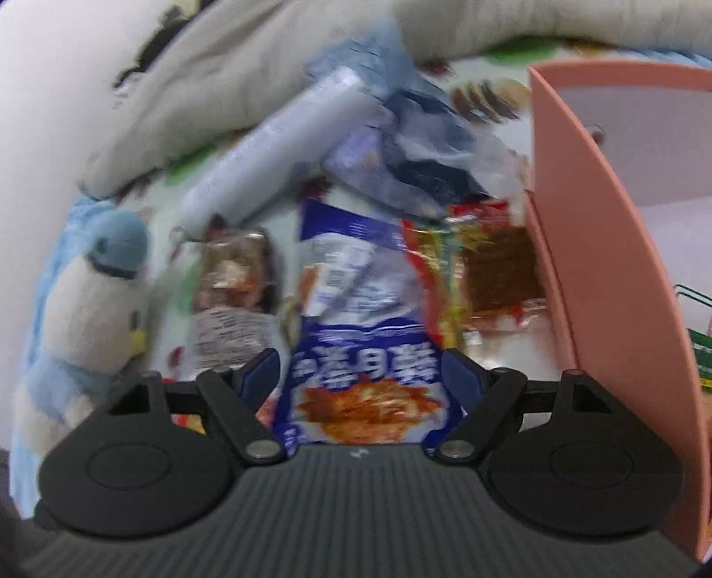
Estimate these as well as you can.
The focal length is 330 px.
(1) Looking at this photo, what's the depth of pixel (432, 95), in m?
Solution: 0.243
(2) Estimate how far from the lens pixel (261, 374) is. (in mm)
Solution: 108
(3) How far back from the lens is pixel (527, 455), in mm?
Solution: 50
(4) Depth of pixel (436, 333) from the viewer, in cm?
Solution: 17.2
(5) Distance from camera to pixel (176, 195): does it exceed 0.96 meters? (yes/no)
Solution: no
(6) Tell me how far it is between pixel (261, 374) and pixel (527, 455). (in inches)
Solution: 3.5
